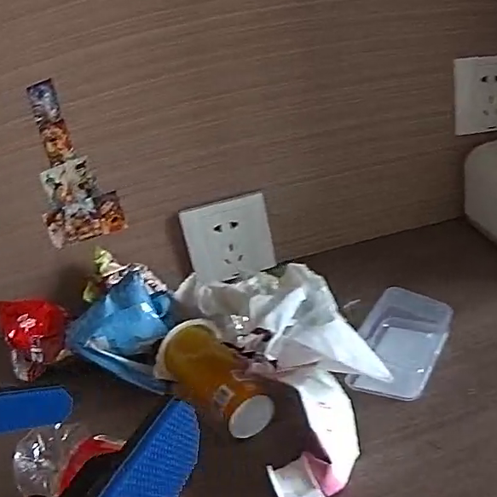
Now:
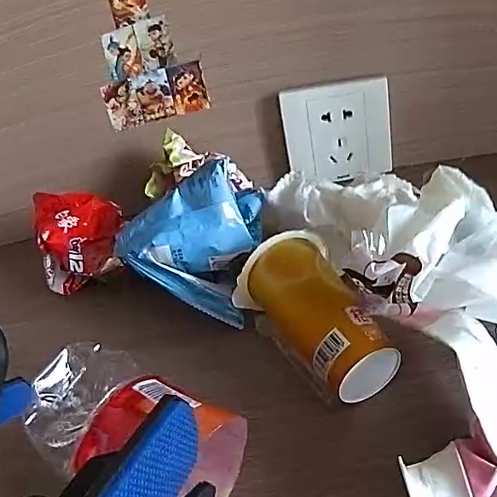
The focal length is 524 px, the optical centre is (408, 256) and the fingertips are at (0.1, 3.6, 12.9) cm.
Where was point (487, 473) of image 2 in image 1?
[323, 470]
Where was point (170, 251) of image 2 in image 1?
[106, 341]
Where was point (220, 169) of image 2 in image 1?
[137, 277]
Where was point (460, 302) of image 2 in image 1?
[309, 359]
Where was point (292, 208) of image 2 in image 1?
[192, 303]
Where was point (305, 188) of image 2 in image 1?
[200, 288]
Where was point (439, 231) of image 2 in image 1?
[284, 310]
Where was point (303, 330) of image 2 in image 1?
[202, 389]
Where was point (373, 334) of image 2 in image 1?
[250, 387]
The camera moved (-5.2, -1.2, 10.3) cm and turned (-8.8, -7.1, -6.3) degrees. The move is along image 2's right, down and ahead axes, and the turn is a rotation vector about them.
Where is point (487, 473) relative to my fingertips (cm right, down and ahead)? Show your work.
Same point in image 1: (323, 470)
Lens distortion: too large to triangulate
Depth ~ 18.7 cm
Right of the camera ~ 3.0 cm
Down from the camera ~ 8.3 cm
Offset = (right, down, depth) - fingertips = (3.0, 8.3, 18.7) - (0.1, 3.6, 12.9) = (2.9, 4.7, 5.8) cm
Between the fingers? no
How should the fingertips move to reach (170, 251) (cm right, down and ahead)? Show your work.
Same point in image 1: (106, 341)
Lens distortion: too large to triangulate
Depth ~ 27.3 cm
Right of the camera ~ -13.4 cm
Down from the camera ~ -0.2 cm
Offset = (right, down, depth) - fingertips = (-13.4, -0.2, 27.3) - (0.1, 3.6, 12.9) = (-13.5, -3.8, 14.4) cm
Between the fingers? no
